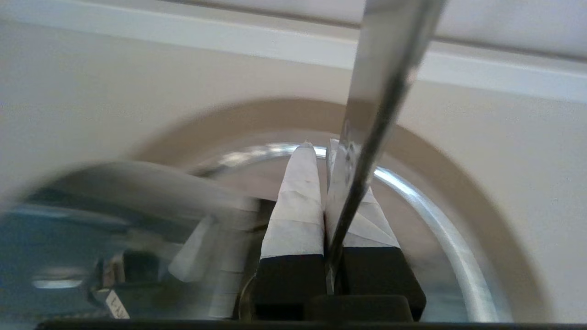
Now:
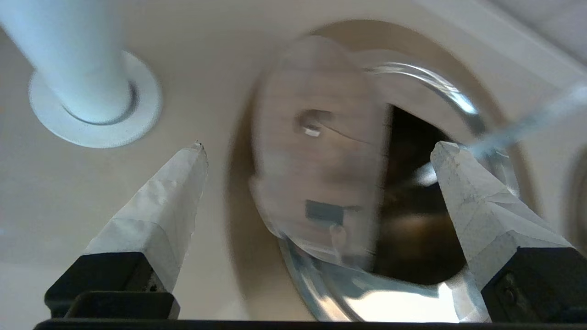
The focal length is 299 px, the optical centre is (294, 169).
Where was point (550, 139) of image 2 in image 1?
[565, 172]
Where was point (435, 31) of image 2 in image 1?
[336, 83]
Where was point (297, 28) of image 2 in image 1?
[148, 137]
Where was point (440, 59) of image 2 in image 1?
[343, 115]
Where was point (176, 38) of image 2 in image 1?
[12, 188]
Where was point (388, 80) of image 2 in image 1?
[264, 163]
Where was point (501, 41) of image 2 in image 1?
[440, 65]
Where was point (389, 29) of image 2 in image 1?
[266, 102]
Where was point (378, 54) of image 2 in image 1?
[249, 135]
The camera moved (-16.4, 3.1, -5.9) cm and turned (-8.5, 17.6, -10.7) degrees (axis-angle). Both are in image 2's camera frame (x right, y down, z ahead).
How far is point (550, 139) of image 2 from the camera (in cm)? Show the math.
Match in image 1: (565, 172)
Lens distortion: small
Without the rotation = (565, 172) rotated by (8.5, -17.6, 10.7) degrees = (431, 164)
Shift in x = 431 - 550 = -119 px
Pixels from centre = 431 - 294 = 137 px
Depth = (focal length * move right - pixels from centre * move ahead) / shift = (299 * (-16.4) - 137 * (-5.9)) / (-119) = (-4903.6 - (-808.3)) / (-119) = -4095.3 / (-119) = 34.4 cm
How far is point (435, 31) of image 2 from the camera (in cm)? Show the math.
Match in image 1: (336, 83)
Lens distortion: small
Without the rotation = (336, 83) rotated by (8.5, -17.6, 10.7) degrees = (264, 34)
Shift in x = 264 - 435 = -171 px
Pixels from centre = 264 - 294 = -30 px
Depth = (focal length * move right - pixels from centre * move ahead) / shift = (299 * (-16.4) - (-30) * (-5.9)) / (-171) = (-4903.6 - 177) / (-171) = -5080.6 / (-171) = 29.7 cm
